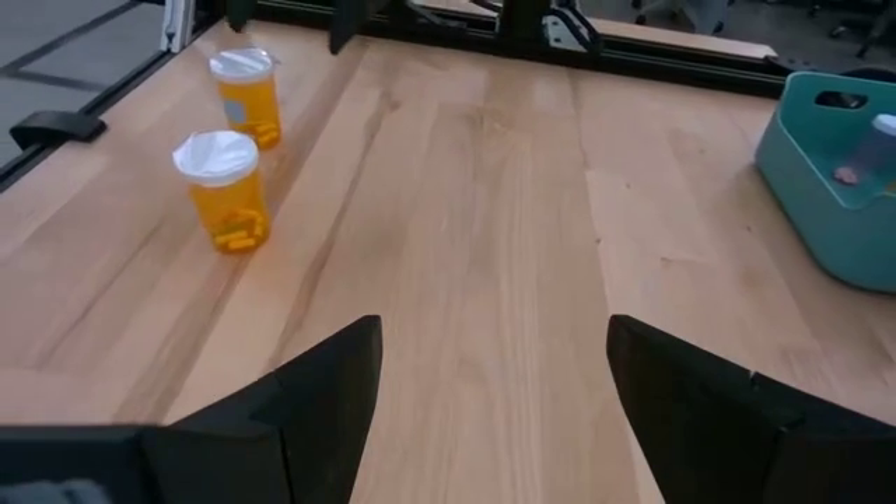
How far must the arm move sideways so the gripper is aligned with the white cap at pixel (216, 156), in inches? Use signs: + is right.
-5.7
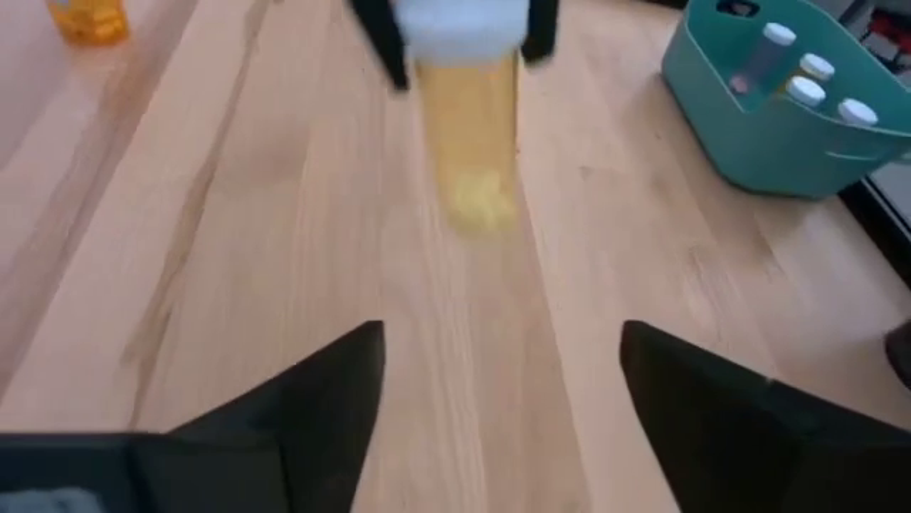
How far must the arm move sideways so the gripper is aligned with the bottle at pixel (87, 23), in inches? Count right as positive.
-9.5
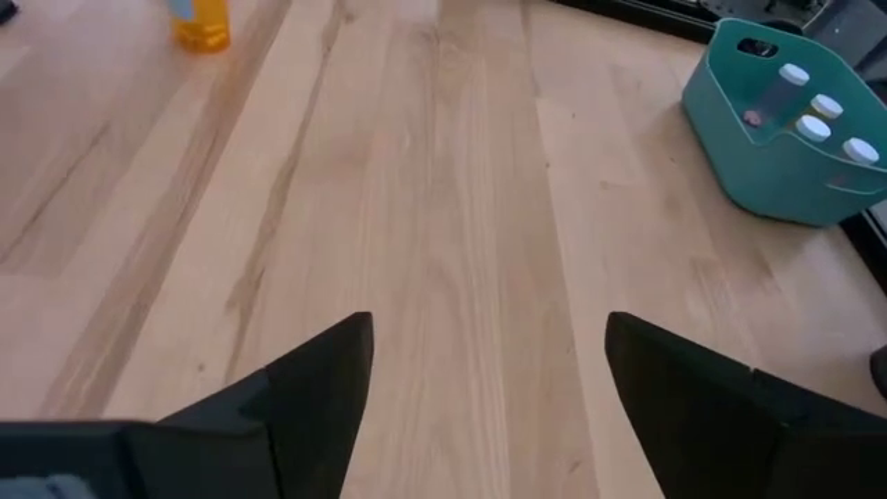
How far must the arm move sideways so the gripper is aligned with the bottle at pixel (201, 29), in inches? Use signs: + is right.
-7.7
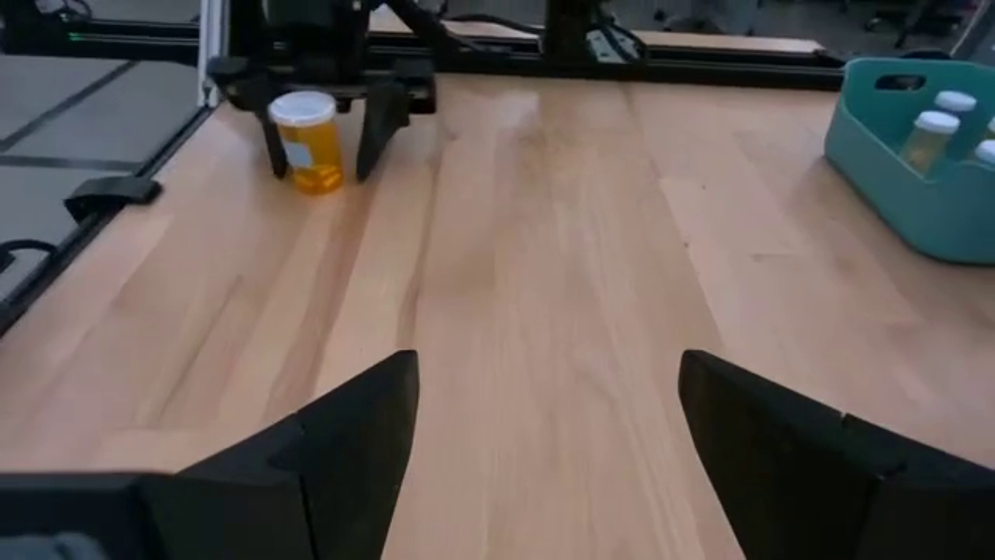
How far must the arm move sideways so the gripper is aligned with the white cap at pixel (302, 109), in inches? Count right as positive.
-6.1
